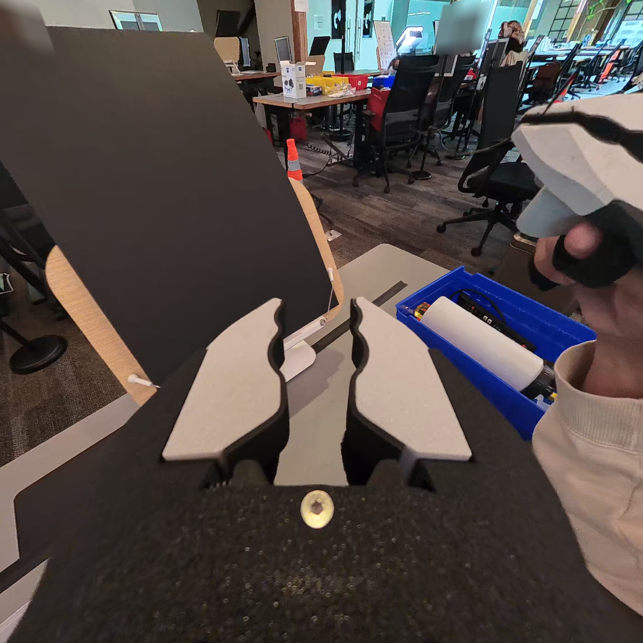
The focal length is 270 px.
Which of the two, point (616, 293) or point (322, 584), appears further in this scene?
point (616, 293)

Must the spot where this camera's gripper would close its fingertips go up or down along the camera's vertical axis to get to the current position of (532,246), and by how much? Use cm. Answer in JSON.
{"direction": "up", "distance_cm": 36.8}

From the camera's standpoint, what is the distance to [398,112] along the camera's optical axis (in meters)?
2.461

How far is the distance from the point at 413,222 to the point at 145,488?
2.605m

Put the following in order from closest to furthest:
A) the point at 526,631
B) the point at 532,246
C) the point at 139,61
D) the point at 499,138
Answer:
the point at 526,631
the point at 139,61
the point at 532,246
the point at 499,138

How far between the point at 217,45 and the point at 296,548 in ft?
15.225

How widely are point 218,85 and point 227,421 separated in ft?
1.566

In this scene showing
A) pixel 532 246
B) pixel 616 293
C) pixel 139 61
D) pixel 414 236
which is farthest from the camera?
pixel 414 236

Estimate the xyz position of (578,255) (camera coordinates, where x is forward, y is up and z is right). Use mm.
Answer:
(148, 36, 141)

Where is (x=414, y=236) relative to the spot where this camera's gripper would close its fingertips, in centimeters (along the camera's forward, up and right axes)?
(204.8, 68.0, 75.6)

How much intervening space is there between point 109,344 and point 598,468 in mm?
510

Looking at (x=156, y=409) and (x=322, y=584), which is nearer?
(x=322, y=584)

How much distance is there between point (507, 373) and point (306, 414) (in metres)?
0.330

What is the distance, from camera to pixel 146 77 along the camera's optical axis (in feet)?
1.081

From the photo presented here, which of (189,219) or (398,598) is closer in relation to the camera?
(398,598)

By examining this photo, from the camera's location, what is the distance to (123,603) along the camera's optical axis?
0.039 m

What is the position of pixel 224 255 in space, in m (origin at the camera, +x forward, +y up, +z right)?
(0.355, 0.087, -0.127)

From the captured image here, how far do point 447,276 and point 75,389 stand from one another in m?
1.650

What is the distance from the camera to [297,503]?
0.050 m

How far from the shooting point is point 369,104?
254.9cm

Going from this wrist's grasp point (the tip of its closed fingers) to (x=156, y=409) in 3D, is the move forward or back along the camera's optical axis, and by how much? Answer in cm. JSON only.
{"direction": "back", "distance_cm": 7.1}

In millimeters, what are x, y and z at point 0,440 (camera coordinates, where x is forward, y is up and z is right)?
(1120, -493, -1333)

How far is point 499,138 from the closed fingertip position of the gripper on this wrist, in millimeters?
2288

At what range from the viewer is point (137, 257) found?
1.003 feet

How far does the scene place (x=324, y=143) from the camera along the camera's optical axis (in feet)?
14.136

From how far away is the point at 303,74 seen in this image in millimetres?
2320

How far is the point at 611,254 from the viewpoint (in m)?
0.138
